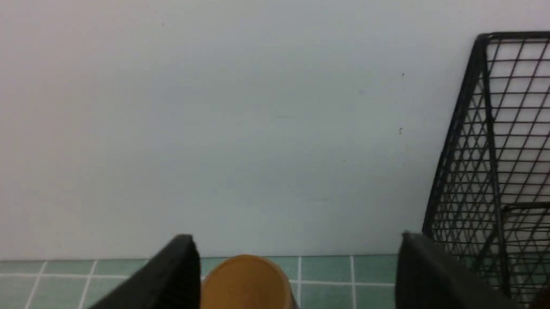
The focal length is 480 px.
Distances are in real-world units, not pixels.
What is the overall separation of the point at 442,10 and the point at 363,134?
10.2 centimetres

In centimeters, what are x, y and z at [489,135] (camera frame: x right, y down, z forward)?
(11.5, -1.0, 25.6)

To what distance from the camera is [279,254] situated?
461 mm

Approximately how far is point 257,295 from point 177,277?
0.237ft

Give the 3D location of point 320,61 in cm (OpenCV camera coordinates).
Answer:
(2.7, -5.5, 28.5)

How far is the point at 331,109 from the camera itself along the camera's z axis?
0.314m

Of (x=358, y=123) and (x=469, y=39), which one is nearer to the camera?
(x=469, y=39)

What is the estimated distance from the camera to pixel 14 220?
0.424 m

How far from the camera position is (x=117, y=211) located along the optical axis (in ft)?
1.345

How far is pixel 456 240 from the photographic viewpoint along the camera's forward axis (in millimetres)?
337

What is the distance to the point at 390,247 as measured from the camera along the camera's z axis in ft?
1.462

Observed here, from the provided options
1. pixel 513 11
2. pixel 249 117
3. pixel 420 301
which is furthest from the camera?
pixel 249 117

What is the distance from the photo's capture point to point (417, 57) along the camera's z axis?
0.281 meters

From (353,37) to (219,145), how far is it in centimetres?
12.5

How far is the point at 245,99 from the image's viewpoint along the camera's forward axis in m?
0.309

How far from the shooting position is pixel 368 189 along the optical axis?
1.245 feet

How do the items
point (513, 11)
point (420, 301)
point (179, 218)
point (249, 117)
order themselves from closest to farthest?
point (420, 301) < point (513, 11) < point (249, 117) < point (179, 218)

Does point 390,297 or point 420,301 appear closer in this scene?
point 420,301

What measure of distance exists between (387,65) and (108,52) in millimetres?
164

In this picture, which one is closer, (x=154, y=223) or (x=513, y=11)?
(x=513, y=11)

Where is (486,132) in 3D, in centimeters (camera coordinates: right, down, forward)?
(12.0, -1.3, 27.0)

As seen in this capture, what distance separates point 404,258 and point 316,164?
0.246 meters

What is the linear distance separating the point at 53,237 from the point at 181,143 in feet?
0.613
